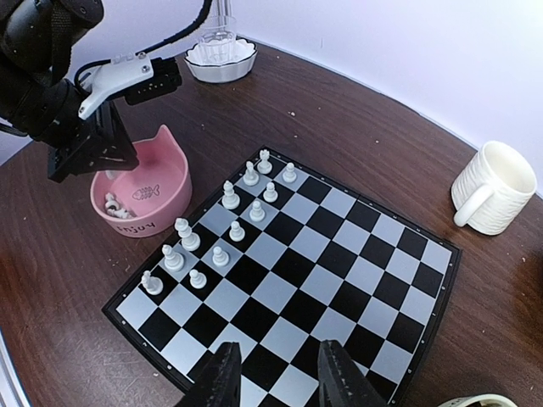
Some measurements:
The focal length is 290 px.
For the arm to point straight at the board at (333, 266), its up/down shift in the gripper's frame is 8.1 cm down.
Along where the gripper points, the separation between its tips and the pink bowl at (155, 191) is 24.9 cm.
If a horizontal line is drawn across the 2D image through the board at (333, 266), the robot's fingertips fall below it.
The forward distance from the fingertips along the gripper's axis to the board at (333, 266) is 16.2 cm.
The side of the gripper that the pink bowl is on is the left.
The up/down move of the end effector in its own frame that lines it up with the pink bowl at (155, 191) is 3.6 cm down.
